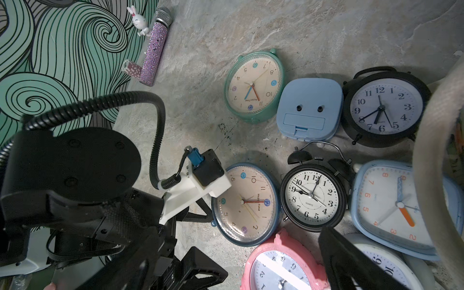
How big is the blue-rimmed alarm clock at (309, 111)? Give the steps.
True size ≈ 9.3 cm
Edge pixels: (304, 141), (315, 78)
Size in pixels = √((315 − 304)² + (141 − 78)²) = 64 px
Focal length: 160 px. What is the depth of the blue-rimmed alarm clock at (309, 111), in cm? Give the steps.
Depth = focal length × true size / size in pixels = 160 × 9.3 / 64 = 23.2 cm
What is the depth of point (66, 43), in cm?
49.2
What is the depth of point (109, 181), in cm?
12.0
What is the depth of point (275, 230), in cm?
26.6
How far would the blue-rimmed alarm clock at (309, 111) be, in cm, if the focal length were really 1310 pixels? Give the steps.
Depth = focal length × true size / size in pixels = 1310 × 9.3 / 64 = 190.4 cm
